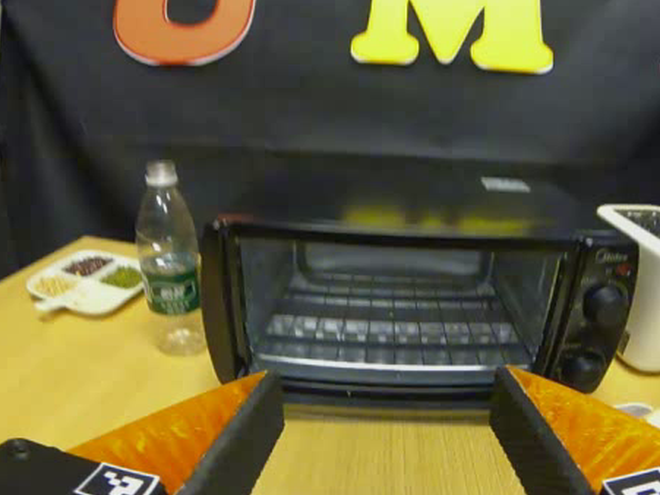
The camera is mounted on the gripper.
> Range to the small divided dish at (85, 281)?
22.9 inches
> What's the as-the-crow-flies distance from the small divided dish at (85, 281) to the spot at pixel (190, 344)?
8.5 inches
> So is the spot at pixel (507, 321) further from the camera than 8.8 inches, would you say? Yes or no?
Yes
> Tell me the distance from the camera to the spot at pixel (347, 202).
15.9 inches
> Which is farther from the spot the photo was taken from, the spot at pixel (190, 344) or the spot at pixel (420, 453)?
The spot at pixel (190, 344)
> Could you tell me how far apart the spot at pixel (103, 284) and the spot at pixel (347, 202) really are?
15.3 inches
